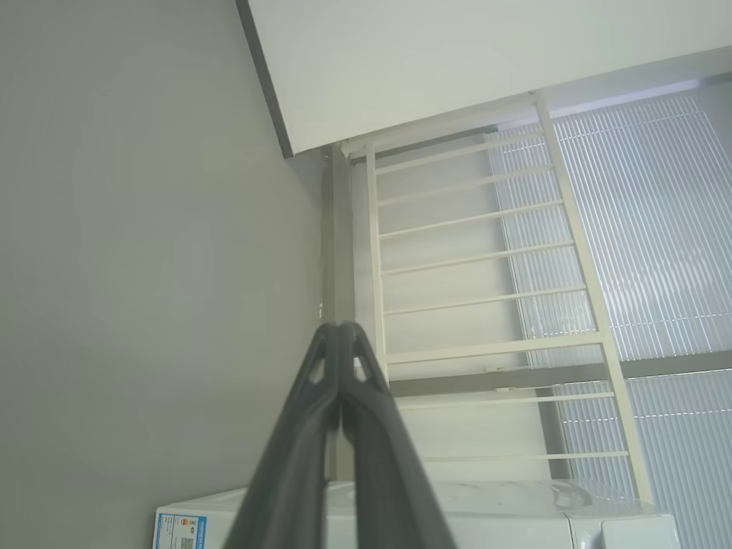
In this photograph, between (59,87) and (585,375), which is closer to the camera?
(59,87)

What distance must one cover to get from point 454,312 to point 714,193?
96.8cm

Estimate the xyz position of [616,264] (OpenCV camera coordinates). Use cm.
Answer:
(84.2, -3.4, 127.5)

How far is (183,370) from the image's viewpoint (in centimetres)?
73.1

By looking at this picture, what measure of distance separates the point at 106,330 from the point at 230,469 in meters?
0.422

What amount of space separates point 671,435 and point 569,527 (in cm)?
91.7

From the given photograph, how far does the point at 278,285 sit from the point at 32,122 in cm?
72.3

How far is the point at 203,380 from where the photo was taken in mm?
778

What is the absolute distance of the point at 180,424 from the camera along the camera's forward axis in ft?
2.304

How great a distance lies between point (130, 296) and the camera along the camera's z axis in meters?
0.640

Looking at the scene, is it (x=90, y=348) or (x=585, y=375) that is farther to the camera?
(x=585, y=375)

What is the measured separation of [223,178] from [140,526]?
2.527 ft

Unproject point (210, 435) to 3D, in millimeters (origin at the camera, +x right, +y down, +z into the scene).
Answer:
(-328, 340, 768)

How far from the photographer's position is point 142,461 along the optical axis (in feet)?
2.013

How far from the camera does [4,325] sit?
0.452 meters

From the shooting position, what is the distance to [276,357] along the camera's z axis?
1059 mm

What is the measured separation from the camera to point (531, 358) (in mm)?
1213

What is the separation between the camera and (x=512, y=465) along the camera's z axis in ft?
3.767

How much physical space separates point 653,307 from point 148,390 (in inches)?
56.01

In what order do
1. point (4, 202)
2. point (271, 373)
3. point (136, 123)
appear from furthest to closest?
point (271, 373) → point (136, 123) → point (4, 202)

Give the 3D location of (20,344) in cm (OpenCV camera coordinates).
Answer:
(-46.4, 9.5, 46.7)

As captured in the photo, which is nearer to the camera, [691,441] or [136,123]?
[136,123]

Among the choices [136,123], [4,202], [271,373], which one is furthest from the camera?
[271,373]
